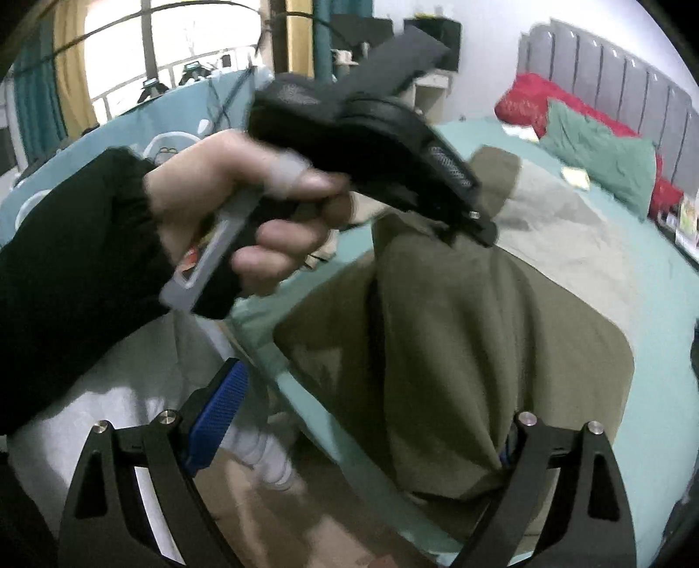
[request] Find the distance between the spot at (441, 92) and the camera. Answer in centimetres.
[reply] 148 cm.
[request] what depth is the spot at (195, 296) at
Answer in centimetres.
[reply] 13 cm.
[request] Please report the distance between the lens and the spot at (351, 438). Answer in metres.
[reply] 0.20 m.
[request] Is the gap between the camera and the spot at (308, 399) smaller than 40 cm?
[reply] Yep.
